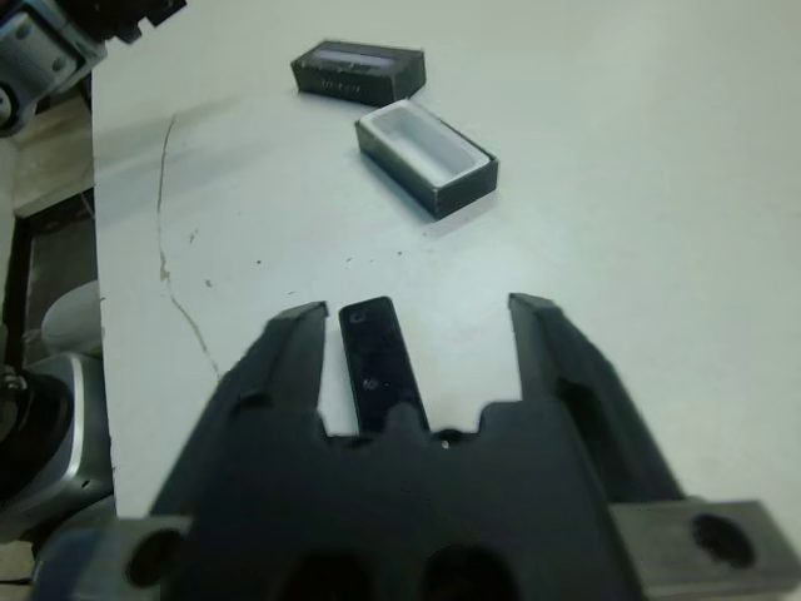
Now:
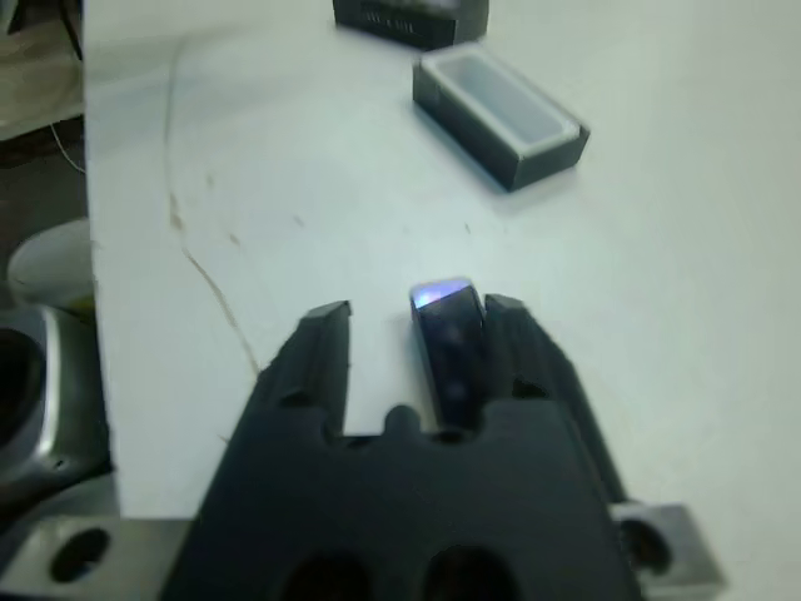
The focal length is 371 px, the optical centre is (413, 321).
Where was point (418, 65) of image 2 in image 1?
[357, 122]
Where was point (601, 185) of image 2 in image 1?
[517, 204]
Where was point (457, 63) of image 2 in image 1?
[391, 115]
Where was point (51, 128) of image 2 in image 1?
[81, 196]
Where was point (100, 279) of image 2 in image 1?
[106, 325]
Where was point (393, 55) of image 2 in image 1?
[345, 114]
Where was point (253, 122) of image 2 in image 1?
[228, 184]
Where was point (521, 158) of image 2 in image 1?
[436, 190]
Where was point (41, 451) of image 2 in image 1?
[71, 473]
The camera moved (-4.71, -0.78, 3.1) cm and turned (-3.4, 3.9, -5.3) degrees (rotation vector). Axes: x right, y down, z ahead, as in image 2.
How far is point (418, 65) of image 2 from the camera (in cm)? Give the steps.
Match in image 1: (357, 122)
Lens distortion: small
Without the rotation = (357, 122) rotated by (3.4, -3.9, 5.3) degrees = (349, 84)
Shift in x = 349 − 418 = -69 px
Pixels from centre = 349 − 413 = -64 px
Depth = (focal length × move right − pixels from centre × move ahead) / shift = (371 × (-4.71) − (-64) × 3.1) / (-69) = (-1747.41 − (-198.4)) / (-69) = -1549.01 / (-69) = 22.4 cm
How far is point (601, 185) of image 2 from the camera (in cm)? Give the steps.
Match in image 1: (517, 204)
Lens distortion: small
Without the rotation = (517, 204) rotated by (3.4, -3.9, 5.3) degrees = (503, 191)
Shift in x = 503 − 601 = -98 px
Pixels from centre = 503 − 413 = 90 px
Depth = (focal length × move right − pixels from centre × move ahead) / shift = (371 × (-4.71) − 90 × 3.1) / (-98) = (-1747.41 − 279) / (-98) = -2026.41 / (-98) = 20.7 cm
